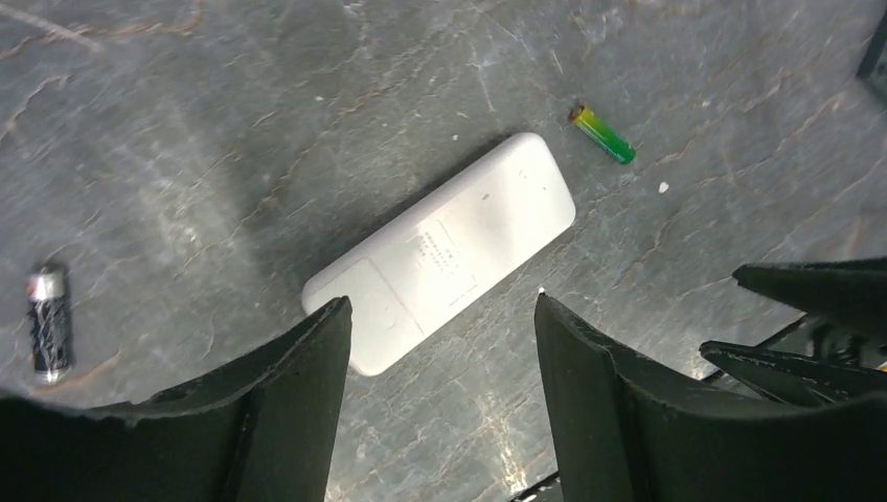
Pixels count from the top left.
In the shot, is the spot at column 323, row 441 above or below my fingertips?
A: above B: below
B
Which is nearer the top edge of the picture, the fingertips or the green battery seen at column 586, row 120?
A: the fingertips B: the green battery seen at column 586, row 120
B
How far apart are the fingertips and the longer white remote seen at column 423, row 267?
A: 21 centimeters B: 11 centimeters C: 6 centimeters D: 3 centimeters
C
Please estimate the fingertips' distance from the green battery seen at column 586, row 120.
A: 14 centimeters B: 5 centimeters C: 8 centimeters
A
